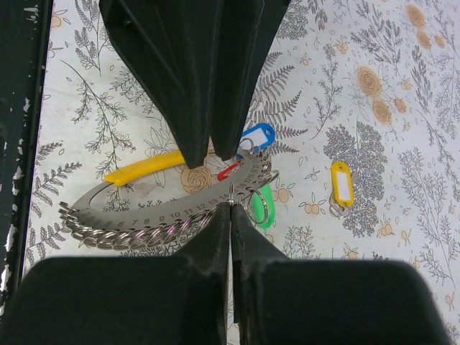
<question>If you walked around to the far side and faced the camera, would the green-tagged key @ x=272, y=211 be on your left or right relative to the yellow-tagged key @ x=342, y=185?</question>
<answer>Right</answer>
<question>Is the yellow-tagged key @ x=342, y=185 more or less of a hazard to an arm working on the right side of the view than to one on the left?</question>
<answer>More</answer>
